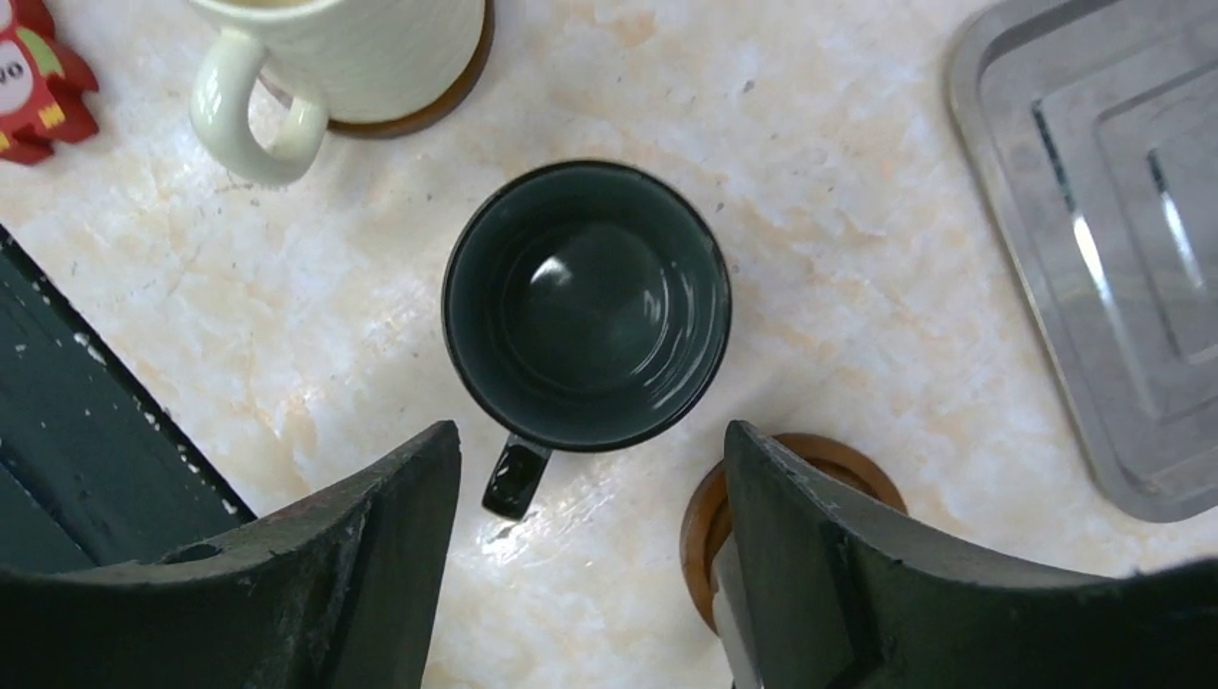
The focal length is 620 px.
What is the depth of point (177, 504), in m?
0.28
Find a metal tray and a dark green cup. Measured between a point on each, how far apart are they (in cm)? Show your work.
Metal tray: pixel (1080, 75), depth ≈ 28.9 cm
Dark green cup: pixel (585, 280), depth ≈ 27.4 cm
Offset in the image plane ≈ 25.3 cm
Depth offset = 28.9 - 27.4 = 1.5 cm
Straight-line distance = sqrt(offset in the image plane^2 + depth offset^2) = sqrt(25.3^2 + 1.5^2) = 25.3 cm
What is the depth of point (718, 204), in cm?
28.6
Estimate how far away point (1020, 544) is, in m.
0.31
